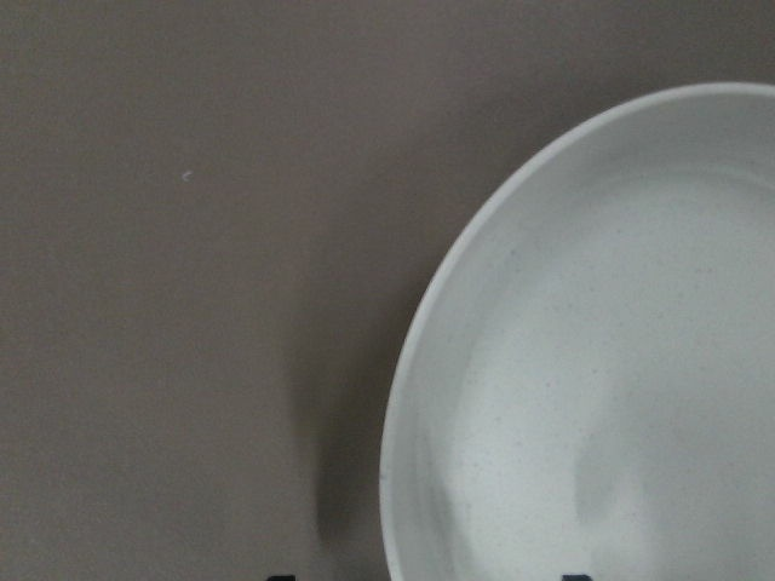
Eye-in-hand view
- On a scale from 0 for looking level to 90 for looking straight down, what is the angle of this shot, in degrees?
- Around 80 deg.
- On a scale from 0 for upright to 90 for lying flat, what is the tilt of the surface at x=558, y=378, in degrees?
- Around 89 deg.
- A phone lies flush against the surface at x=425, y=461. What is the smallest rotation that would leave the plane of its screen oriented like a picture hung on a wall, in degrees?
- Around 57 deg.
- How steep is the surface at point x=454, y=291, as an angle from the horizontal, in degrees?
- Around 42 deg.
